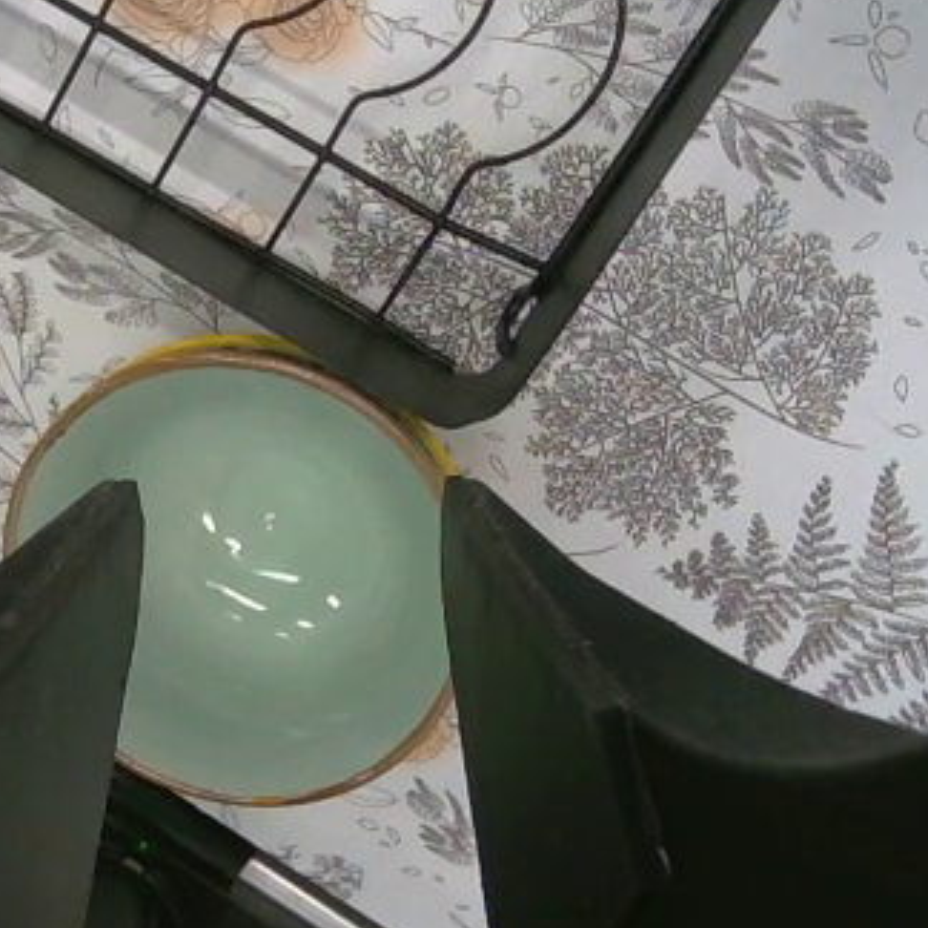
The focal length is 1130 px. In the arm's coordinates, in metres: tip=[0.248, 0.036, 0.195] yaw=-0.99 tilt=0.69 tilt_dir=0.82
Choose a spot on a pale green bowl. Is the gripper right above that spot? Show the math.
Pale green bowl: at (287, 660)
Spot straight below the gripper: (420, 300)
Gap right in the picture ~ -0.030 m
Gap up in the picture ~ -0.094 m
Picture right, in the arm's axes = (cos(yaw), sin(yaw)) = (cos(-0.99), sin(-0.99)) = (0.549, -0.836)
Picture up, in the arm's axes = (-sin(yaw), cos(yaw)) = (0.836, 0.549)
Move = gap right * picture right + gap up * picture up = -0.030 * (0.549, -0.836) + (-0.094) * (0.836, 0.549) = (-0.095, -0.027) m
New position = tip + move = (0.248, 0.036) + (-0.095, -0.027) = (0.153, 0.009) m
Length of the move = sqrt((-0.095)**2 + (-0.027)**2) = 0.099 m
Lined up (within 0.02 m)? 0.099 >= 0.02, so no
